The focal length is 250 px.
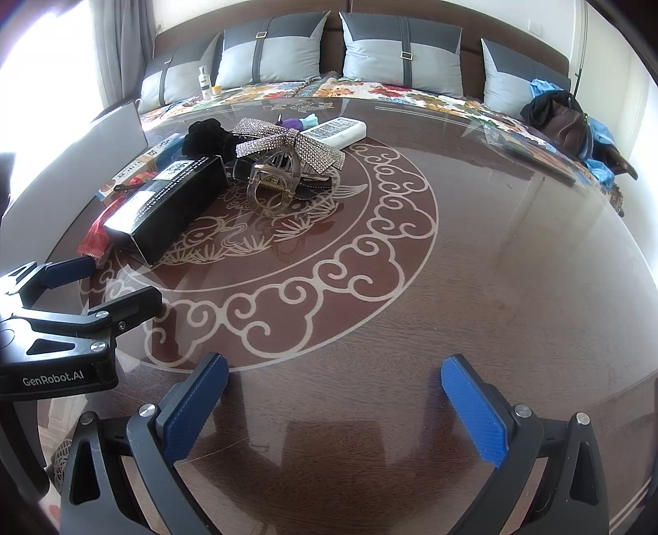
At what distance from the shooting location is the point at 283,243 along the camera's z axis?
160 millimetres

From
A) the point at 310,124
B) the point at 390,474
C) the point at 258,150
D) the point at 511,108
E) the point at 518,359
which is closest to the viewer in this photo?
the point at 390,474

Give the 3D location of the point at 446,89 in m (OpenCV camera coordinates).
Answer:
(0.503, -0.861, 0.800)

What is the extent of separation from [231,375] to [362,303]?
3.05 inches

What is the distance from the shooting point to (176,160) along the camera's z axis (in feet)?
0.593

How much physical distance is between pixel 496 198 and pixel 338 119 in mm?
201

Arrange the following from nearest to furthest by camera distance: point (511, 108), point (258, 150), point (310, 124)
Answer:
1. point (258, 150)
2. point (310, 124)
3. point (511, 108)

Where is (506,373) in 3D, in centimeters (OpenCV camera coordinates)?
(9.4, 4.9, 10.7)

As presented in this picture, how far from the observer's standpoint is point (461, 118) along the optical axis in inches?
14.50

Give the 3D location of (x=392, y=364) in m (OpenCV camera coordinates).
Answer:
(0.028, 0.039, 0.114)

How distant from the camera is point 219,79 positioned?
2.844ft

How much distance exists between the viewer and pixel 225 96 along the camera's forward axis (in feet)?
2.576

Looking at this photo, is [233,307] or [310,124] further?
[310,124]

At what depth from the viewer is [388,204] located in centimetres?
18.5

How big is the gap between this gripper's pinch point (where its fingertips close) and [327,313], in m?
0.021

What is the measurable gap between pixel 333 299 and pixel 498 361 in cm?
9.9

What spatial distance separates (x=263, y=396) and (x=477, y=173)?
28.6cm

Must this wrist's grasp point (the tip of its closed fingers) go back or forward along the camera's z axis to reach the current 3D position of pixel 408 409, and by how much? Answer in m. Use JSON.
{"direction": "back", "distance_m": 0.028}

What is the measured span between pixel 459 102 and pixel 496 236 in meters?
1.013

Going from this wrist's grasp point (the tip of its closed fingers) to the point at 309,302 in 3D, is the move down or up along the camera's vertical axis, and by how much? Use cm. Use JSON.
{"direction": "up", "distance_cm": 2.6}

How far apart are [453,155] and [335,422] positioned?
29.9 cm

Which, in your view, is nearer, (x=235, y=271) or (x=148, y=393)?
(x=148, y=393)

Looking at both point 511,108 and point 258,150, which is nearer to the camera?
point 258,150

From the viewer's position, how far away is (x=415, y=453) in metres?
0.088

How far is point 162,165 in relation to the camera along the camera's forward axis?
0.776ft

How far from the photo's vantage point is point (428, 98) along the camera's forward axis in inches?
28.75

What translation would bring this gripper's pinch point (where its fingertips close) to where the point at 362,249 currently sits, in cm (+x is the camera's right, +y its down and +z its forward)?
(1.7, -5.7, 2.7)
